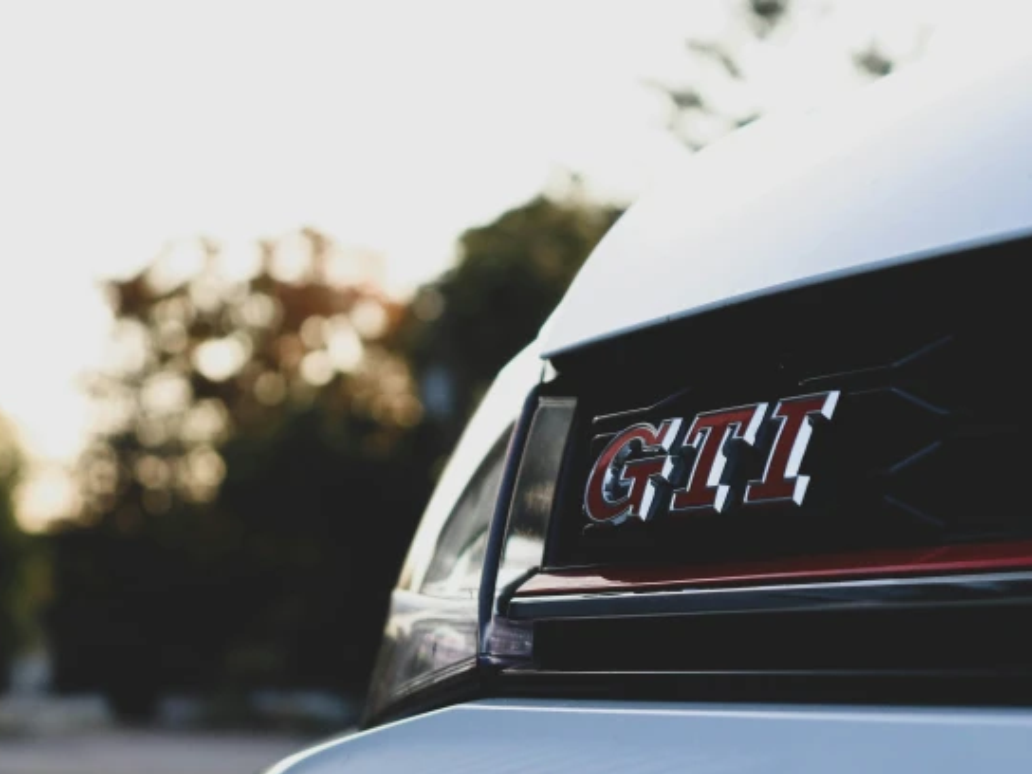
depth to the spot at (657, 452): 1038mm
depth to the gti badge: 1014mm
depth to the headlight housing: 1132mm
depth to the spot at (951, 649): 914mm
depth to the spot at (740, 490): 1000mm
depth to the spot at (939, 310): 960mm
